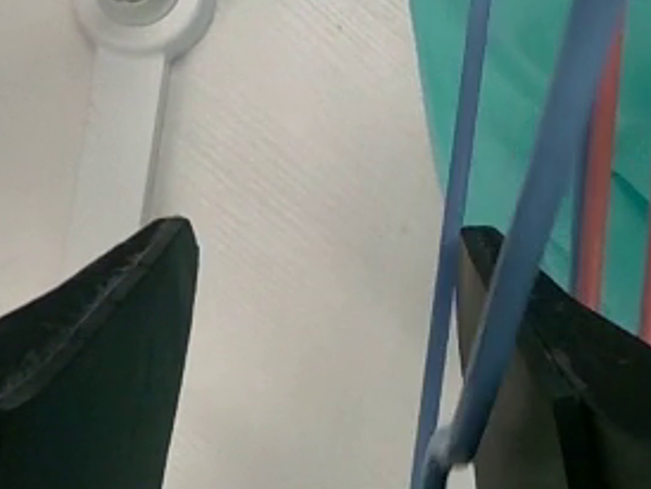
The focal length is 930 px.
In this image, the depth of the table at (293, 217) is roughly 16 in.
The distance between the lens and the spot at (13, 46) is 16 in.
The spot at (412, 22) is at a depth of 16 in.
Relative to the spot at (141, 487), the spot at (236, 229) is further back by 11 in.
